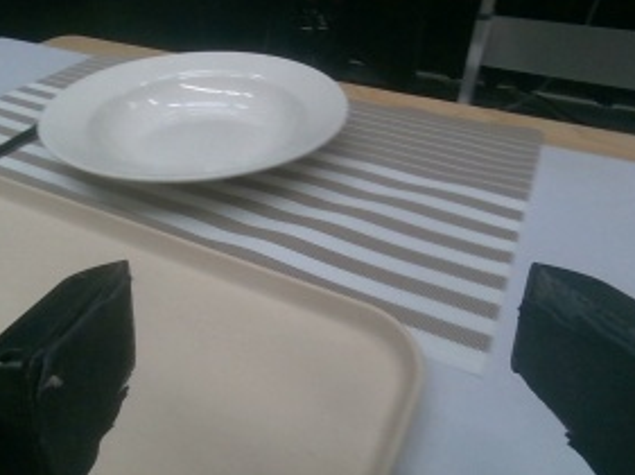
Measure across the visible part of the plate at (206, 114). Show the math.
True span ≈ 20.7 cm
Edges: (39, 127), (347, 105)
Apparent span = √((347 − 39)² + (127 − 105)²) = 309 px
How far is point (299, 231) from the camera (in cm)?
28.9
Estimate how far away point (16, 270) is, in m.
0.264
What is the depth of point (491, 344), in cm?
22.4
